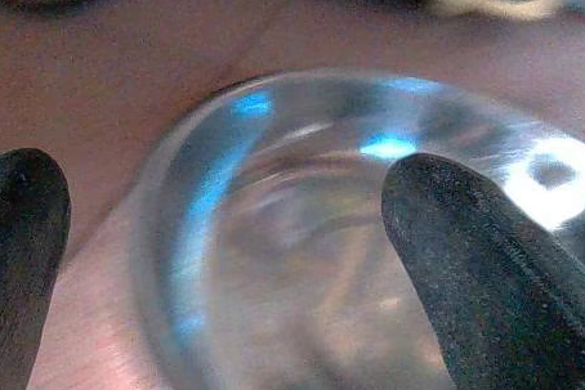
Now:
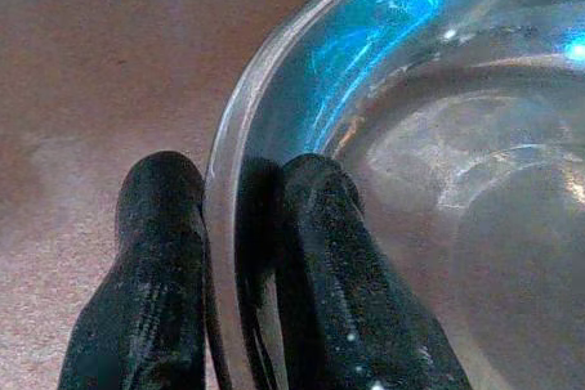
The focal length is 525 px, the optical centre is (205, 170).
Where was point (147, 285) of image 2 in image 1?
on the gripper
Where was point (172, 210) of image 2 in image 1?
on the gripper
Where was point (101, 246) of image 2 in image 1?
out of view
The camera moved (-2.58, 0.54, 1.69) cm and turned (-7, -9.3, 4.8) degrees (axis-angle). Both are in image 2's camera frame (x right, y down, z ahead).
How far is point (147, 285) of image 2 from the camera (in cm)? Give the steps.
Match in image 1: it moves with the camera, so can't triangulate
Depth: about 6.6 cm
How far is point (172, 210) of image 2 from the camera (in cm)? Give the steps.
Match in image 1: it moves with the camera, so can't triangulate
Depth: about 8.2 cm
